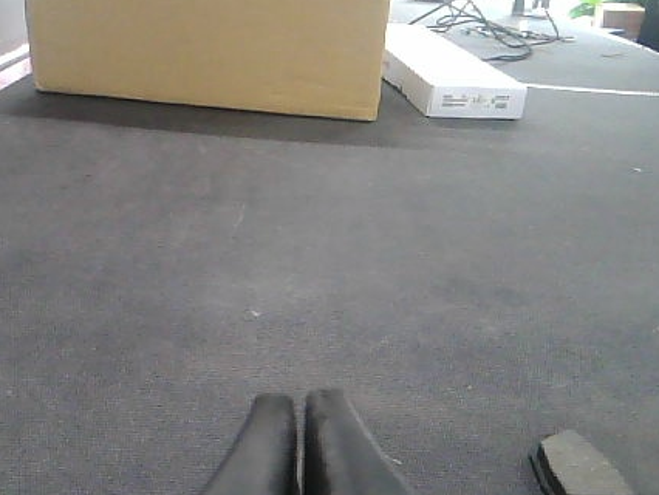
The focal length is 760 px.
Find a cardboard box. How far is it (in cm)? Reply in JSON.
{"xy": [231, 11], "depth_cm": 95.4}
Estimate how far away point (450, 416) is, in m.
0.417
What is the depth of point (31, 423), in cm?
38.8
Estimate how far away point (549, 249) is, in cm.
64.6
